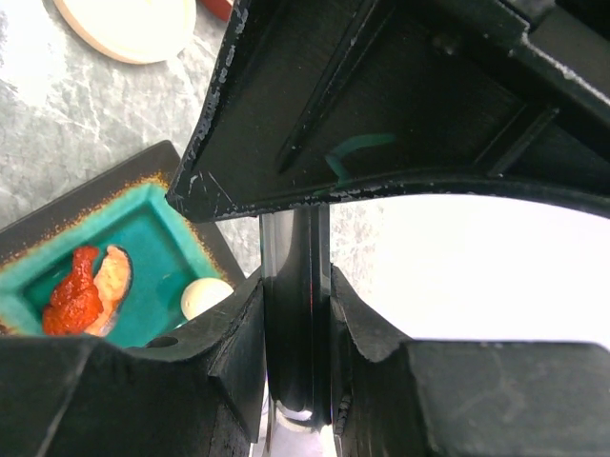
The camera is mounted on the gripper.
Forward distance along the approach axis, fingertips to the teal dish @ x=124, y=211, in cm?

About 13.7 cm

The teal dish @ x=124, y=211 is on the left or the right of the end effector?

Left

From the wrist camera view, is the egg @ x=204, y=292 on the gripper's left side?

Yes

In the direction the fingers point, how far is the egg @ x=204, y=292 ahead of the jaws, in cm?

About 10.0 cm

